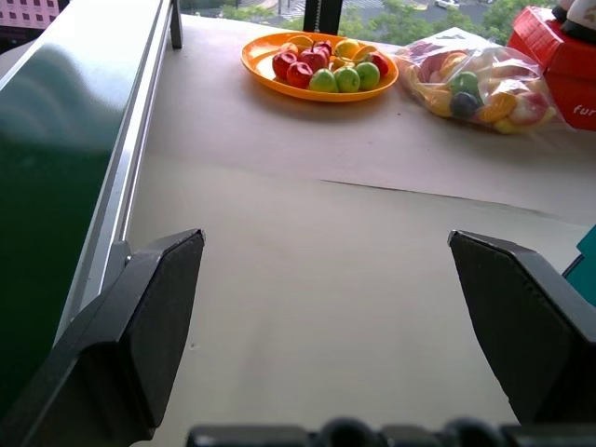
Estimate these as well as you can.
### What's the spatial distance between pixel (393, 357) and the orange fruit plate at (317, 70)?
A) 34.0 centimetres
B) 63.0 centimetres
A

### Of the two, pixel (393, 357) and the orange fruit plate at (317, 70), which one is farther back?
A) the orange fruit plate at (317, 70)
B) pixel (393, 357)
A

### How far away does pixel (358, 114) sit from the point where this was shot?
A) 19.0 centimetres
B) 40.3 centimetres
B

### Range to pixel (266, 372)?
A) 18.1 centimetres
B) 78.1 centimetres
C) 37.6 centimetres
A

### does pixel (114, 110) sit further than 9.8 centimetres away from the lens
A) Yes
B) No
A

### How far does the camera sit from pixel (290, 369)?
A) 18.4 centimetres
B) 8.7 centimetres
A

